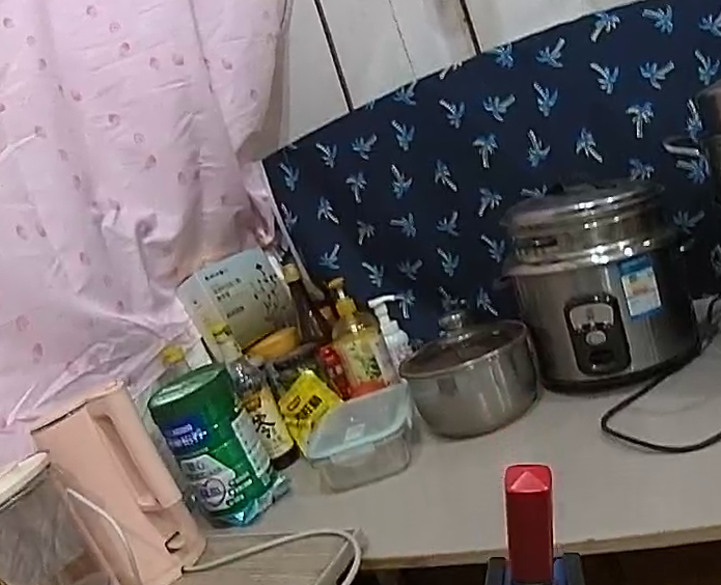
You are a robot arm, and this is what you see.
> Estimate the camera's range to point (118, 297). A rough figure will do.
978 millimetres
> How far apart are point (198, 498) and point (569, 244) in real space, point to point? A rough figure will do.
608 millimetres
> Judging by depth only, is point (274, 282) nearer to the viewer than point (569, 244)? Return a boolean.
False
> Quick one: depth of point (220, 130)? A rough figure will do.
1146 millimetres
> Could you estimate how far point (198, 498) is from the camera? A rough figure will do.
862 millimetres
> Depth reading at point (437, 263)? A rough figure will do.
1213 millimetres
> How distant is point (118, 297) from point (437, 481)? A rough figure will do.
578 millimetres
